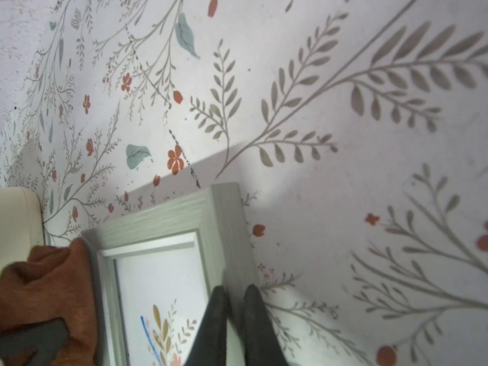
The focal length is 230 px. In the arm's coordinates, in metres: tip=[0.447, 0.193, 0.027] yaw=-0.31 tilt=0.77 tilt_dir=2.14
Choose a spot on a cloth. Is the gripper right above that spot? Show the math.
Cloth: pixel (46, 289)
Going straight down, the gripper lands at: (239, 299)
Gap right in the picture ≈ -0.120 m
Gap up in the picture ≈ -0.019 m (measured parallel to the ground, though from here the point appears above the landing spot)
Picture right, in the arm's axes = (cos(yaw), sin(yaw)) = (cos(-0.31), sin(-0.31)) = (0.952, -0.305)
Picture up, in the arm's axes = (-sin(yaw), cos(yaw)) = (0.305, 0.952)
Move = gap right · picture right + gap up · picture up = -0.120 · (0.952, -0.305) + (-0.019) · (0.305, 0.952) = (-0.120, 0.019) m
Goal = tip + move = (0.447, 0.193) + (-0.120, 0.019) = (0.327, 0.212) m
Length of the move = √((-0.120)² + 0.019²) = 0.121 m
Lined up (within 0.02 m)? 0.121 ≥ 0.02, so no
